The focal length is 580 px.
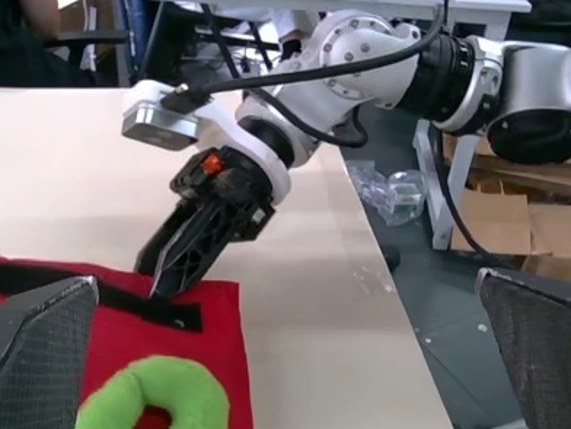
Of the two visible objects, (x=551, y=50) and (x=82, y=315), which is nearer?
(x=82, y=315)

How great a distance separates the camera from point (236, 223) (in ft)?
1.162

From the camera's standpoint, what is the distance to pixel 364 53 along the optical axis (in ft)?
1.202

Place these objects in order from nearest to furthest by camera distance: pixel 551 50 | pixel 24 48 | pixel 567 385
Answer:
pixel 567 385 → pixel 551 50 → pixel 24 48

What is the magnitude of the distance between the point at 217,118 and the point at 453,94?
15.9 centimetres

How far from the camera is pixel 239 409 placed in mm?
302

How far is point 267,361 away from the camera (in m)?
0.344

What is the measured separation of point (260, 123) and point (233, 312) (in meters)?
0.123

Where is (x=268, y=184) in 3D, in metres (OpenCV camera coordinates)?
(-0.011, -0.018, 0.358)

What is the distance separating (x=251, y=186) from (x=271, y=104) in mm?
56

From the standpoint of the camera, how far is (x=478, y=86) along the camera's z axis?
1.277 ft

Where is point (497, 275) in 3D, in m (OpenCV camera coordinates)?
(0.036, 0.011, 0.101)

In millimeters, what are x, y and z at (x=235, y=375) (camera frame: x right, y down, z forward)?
(-29, 92, 321)

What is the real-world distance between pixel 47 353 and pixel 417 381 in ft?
0.992

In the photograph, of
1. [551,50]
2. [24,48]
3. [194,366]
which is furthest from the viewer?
[24,48]

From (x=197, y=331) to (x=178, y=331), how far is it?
0.45 inches

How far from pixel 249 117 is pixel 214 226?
7.7cm

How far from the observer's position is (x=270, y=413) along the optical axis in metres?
0.313

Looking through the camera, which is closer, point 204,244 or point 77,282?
point 77,282

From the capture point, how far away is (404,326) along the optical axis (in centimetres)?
38.2

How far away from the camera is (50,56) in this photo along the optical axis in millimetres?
1045

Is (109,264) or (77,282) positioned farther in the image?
(109,264)

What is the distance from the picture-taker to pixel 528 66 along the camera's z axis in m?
0.392
